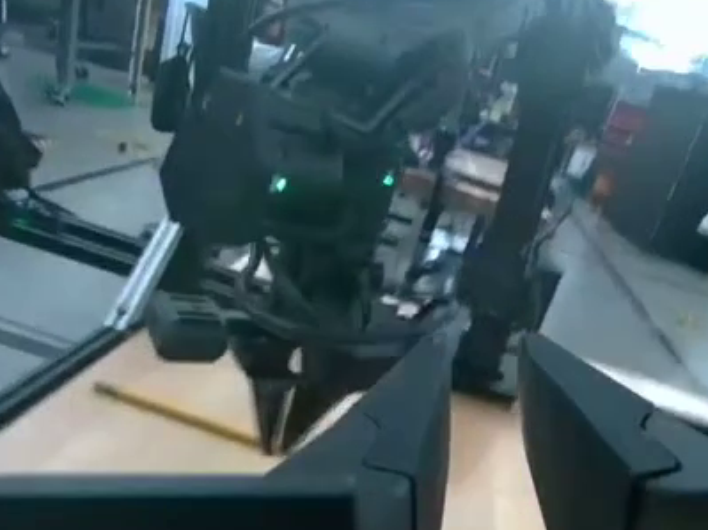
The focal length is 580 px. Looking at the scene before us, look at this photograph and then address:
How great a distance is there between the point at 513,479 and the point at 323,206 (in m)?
0.356

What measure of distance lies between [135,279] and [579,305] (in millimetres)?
3519

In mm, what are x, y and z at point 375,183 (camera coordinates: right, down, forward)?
(13, -45, 317)

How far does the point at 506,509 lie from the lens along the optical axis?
0.477m

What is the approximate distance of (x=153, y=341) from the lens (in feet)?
1.027

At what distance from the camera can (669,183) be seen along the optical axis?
183.73 inches

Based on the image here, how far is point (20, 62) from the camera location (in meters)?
5.249

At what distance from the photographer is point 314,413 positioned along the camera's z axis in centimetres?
36.5

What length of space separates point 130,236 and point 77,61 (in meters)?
5.319

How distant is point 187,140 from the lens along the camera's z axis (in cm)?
28.2

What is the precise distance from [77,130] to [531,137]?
4770 millimetres

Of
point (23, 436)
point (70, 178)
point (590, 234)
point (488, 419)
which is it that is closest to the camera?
point (23, 436)

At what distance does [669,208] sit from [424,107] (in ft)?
17.051

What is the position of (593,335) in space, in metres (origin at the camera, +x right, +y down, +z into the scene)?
(1.425, 0.422, 3.258)

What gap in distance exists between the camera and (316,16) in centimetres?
33.4

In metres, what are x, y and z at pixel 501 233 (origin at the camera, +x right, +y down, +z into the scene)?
(0.154, -0.033, 0.586)

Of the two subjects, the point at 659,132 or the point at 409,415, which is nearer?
the point at 409,415

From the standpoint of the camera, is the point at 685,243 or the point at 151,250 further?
the point at 685,243

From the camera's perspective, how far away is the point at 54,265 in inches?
95.51

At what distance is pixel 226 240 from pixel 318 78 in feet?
0.355

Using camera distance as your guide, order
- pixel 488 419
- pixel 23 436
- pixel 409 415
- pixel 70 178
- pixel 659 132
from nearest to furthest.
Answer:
pixel 409 415, pixel 23 436, pixel 488 419, pixel 70 178, pixel 659 132

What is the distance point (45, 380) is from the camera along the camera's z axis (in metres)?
0.498

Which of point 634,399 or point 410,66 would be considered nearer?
point 634,399
